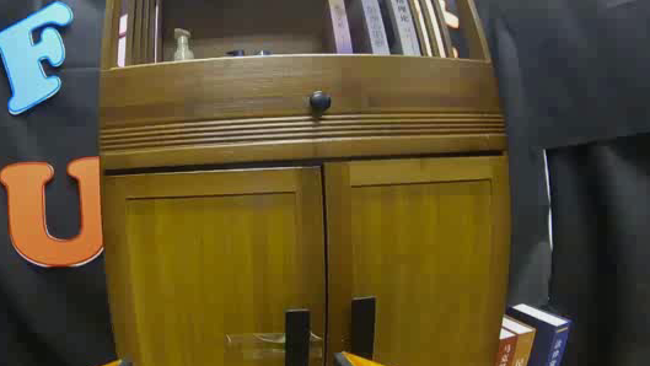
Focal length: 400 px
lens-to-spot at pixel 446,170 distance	494 millimetres
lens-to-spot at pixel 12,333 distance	695 millimetres
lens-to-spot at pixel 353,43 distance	722 millimetres
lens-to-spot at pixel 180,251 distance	425 millimetres
